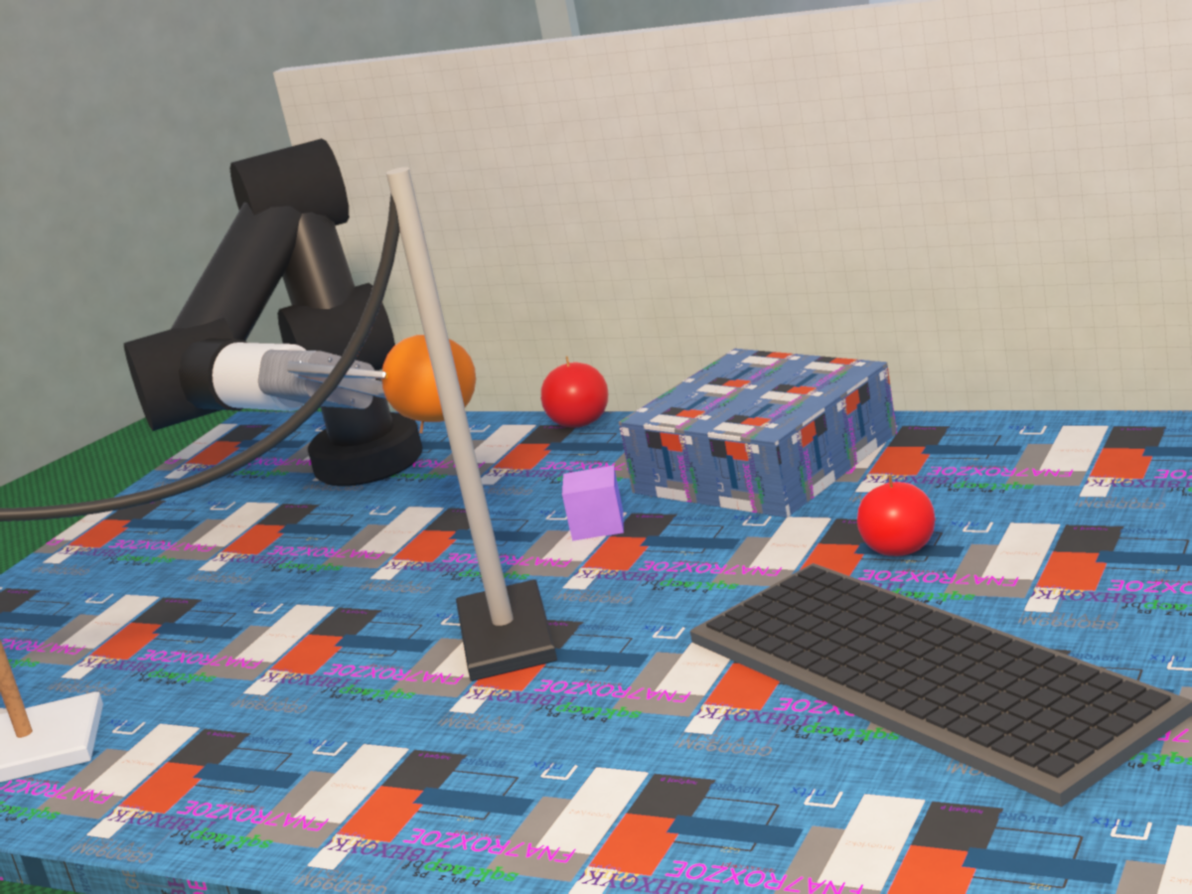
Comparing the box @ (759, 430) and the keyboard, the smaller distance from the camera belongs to the keyboard.
